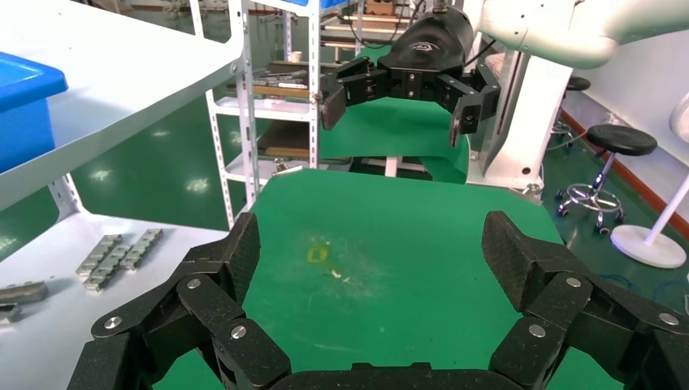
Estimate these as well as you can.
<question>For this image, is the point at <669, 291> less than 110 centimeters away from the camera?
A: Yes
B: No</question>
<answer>B</answer>
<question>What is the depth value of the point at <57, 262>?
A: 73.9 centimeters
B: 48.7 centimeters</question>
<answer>A</answer>
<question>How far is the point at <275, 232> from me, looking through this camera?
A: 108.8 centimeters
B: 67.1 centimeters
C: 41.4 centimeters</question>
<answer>B</answer>
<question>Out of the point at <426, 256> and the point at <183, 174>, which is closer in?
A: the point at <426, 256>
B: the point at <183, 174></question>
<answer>A</answer>
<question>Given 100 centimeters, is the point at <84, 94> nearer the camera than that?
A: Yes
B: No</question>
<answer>A</answer>
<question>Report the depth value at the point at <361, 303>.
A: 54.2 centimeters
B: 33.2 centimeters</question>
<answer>A</answer>
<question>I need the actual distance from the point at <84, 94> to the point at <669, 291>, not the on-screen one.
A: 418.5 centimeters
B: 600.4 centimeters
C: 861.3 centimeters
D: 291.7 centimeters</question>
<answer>D</answer>
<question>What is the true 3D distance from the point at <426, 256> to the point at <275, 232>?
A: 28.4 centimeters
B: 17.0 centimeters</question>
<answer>A</answer>
